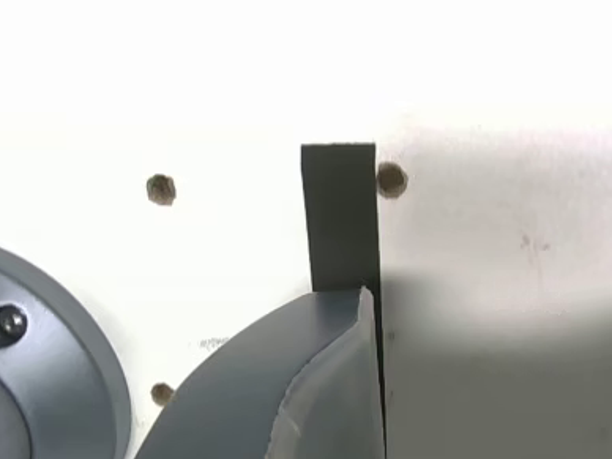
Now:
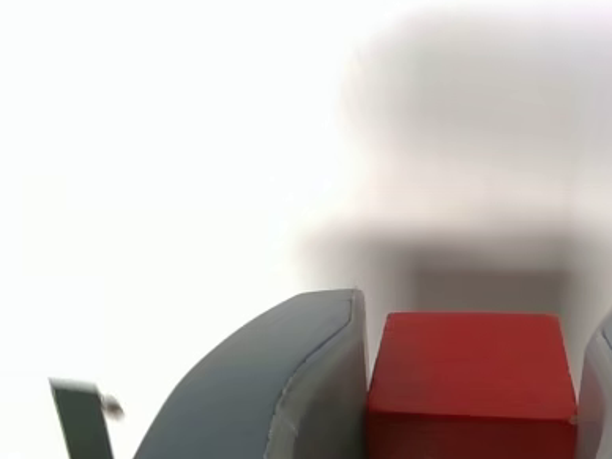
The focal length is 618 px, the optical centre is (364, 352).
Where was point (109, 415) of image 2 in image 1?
[382, 194]
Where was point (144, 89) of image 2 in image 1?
out of view
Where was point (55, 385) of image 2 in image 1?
[307, 153]
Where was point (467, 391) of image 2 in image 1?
out of view
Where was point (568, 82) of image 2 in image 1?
out of view
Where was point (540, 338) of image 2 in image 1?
out of view
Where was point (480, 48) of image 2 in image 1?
out of view
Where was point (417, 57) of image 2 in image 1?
out of view
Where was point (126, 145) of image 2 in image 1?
out of view
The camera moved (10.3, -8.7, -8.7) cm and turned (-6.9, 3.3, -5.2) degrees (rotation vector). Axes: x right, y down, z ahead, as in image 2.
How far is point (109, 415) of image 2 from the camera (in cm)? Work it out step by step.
Match in image 1: (382, 194)
Lens distortion: small
Without the rotation = (382, 194) rotated by (6.9, -3.3, 5.2) degrees = (365, 113)
Parallax in y = 113 - 415 = -302 px
Pixels from centre = 113 - 352 = -239 px
Depth = (focal length * move down - pixels from centre * move ahead) / parallax = (618 * (-8.7) - (-239) * (-8.7)) / (-302) = (-5376.6 - 2079.3) / (-302) = -7455.9 / (-302) = 24.7 cm
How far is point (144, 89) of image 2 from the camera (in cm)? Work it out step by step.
Match in image 1: out of view, so can't triangulate
Estimated depth ~ 18.0 cm
